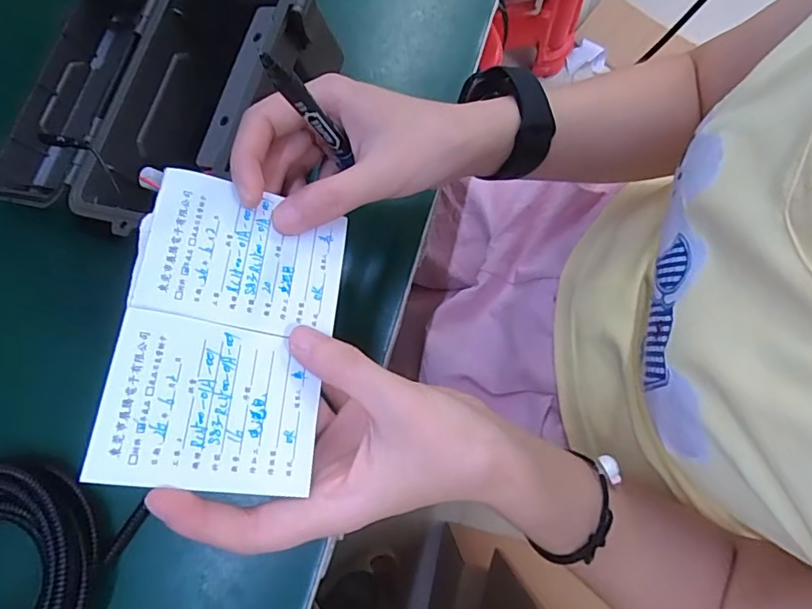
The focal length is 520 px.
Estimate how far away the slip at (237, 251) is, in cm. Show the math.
Edge pixels: (139, 234), (340, 274)
True size ~ 9.3 cm
Size in the image = sqrt((340 - 139)**2 + (274 - 234)**2) = 205 px
Depth = focal length * true size / size in the image = 520 * 9.3 / 205 = 23.6 cm
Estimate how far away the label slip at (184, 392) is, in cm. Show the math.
Edge pixels: (100, 402), (319, 402)
True size ~ 9.0 cm
Size in the image = 319 - 100 = 219 px
Depth = focal length * true size / size in the image = 520 * 9.0 / 219 = 21.4 cm
